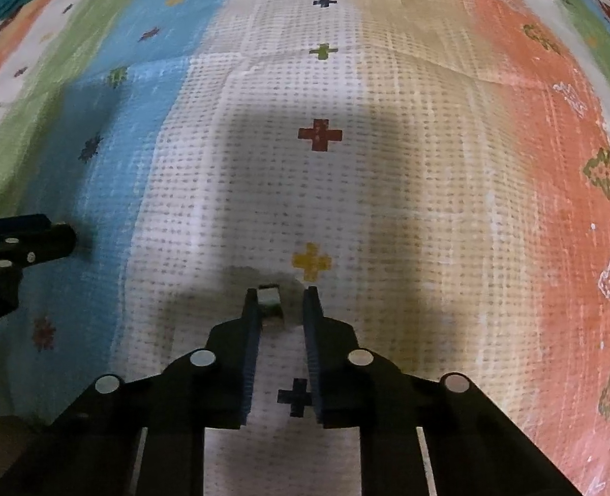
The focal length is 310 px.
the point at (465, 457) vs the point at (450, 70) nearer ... The point at (465, 457).
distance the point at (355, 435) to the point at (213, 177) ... 0.124 m.
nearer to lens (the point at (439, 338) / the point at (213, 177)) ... The point at (439, 338).
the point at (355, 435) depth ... 0.104 m.
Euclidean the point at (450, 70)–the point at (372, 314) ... 0.142 m.
